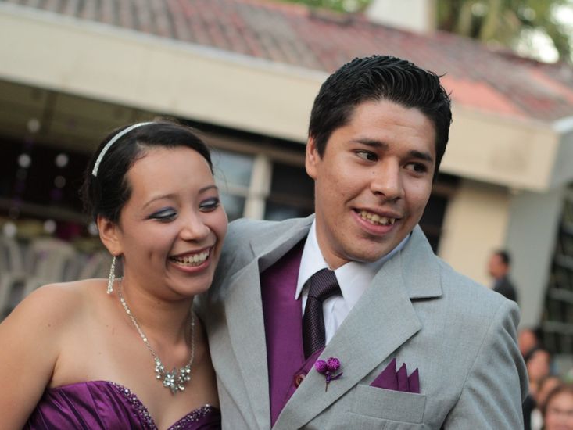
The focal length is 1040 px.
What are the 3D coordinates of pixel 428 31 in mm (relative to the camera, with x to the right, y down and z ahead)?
(2166, -2791, 15762)

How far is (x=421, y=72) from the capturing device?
112 inches

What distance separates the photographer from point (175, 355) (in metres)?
3.30

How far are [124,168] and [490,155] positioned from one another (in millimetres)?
7572

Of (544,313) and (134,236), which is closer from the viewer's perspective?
(134,236)

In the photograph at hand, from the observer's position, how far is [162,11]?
470 inches

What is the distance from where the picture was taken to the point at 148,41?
1007 cm

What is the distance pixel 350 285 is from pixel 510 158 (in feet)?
24.9

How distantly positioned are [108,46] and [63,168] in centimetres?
682

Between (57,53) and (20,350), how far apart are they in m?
7.48

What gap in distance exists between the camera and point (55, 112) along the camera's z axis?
43.1 feet

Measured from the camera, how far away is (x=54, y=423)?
9.93ft

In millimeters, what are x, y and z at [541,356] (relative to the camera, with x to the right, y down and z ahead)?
(2143, 1187, 8691)

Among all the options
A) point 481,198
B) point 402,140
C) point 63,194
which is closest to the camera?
point 402,140

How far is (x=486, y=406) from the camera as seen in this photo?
265 cm

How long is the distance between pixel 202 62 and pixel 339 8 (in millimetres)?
17714

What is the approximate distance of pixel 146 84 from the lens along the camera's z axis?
400 inches

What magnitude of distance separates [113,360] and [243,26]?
9.29m

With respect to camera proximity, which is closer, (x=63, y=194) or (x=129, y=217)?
(x=129, y=217)

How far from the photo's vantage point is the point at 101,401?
3059 millimetres

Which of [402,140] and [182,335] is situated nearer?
[402,140]

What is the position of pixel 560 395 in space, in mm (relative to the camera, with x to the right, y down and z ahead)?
(1870, 1232, 7063)

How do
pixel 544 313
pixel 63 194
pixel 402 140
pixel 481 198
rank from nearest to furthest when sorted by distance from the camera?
pixel 402 140 → pixel 481 198 → pixel 544 313 → pixel 63 194
